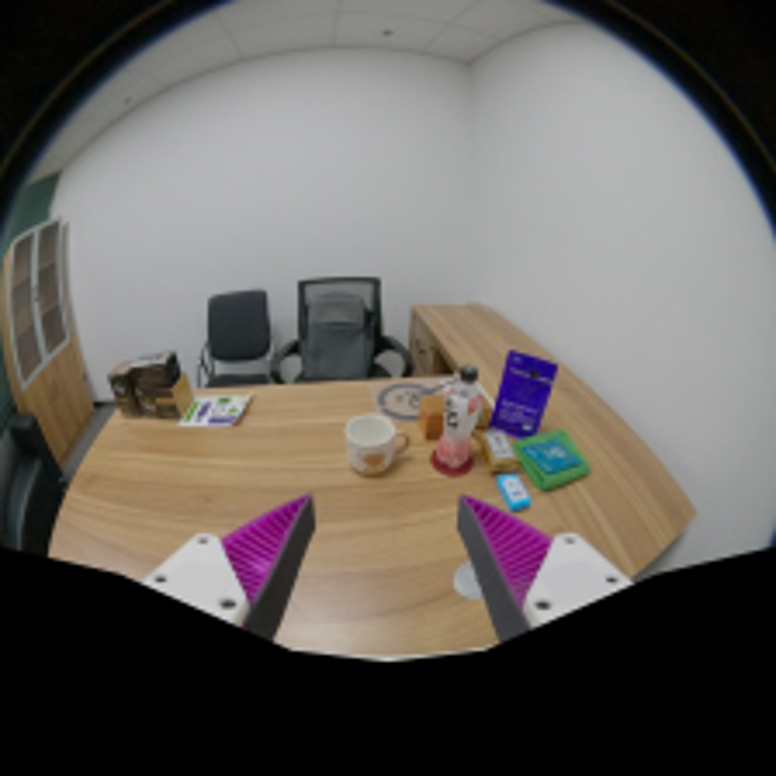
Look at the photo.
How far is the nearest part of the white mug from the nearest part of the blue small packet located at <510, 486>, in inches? roughly 8 inches
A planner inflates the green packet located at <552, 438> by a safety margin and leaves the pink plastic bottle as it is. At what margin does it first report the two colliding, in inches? roughly 5 inches
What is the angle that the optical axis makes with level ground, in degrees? roughly 32°
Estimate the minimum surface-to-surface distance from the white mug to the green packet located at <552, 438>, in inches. roughly 9 inches
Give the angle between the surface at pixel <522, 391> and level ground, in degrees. roughly 79°
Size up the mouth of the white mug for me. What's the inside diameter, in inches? roughly 3 inches
